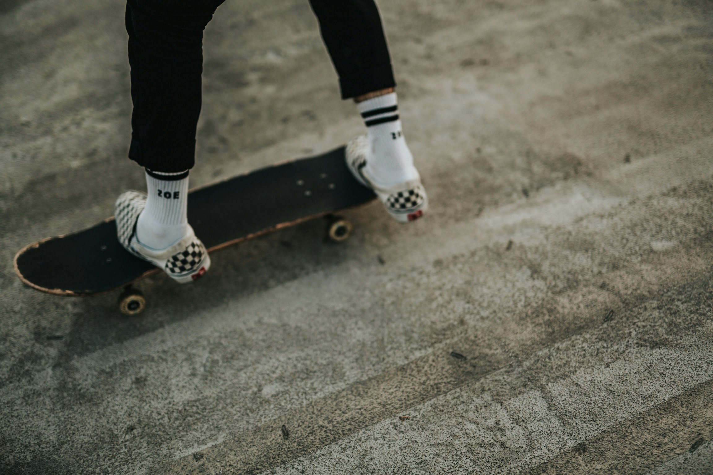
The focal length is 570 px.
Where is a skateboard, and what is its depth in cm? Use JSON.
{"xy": [208, 223], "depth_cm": 125.5}
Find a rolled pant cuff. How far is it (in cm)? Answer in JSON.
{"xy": [162, 156], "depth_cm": 98.8}
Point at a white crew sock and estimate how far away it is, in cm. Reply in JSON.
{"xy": [386, 142], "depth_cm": 117.4}
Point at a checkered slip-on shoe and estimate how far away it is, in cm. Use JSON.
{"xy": [166, 259], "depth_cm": 111.9}
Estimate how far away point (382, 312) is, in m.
1.15
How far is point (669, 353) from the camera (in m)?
1.03
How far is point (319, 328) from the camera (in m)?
1.14
